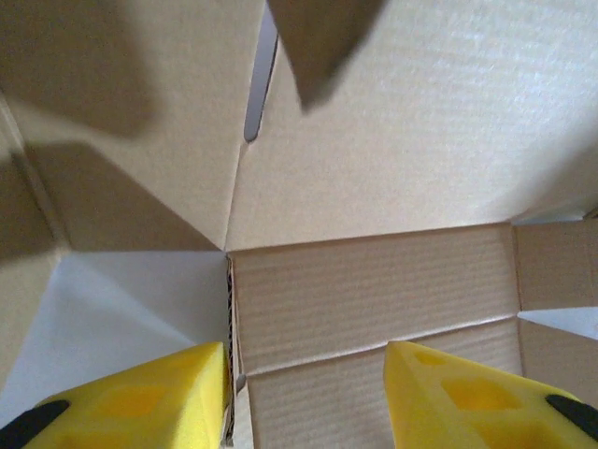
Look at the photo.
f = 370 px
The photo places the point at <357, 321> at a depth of 15.9 centimetres.
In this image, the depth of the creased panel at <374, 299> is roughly 16.2 centimetres.
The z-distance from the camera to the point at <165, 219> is 12.1 centimetres.
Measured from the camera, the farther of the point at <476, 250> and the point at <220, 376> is the point at <476, 250>.
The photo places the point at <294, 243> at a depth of 15.1 centimetres.
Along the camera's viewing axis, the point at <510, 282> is 19.0 centimetres out.
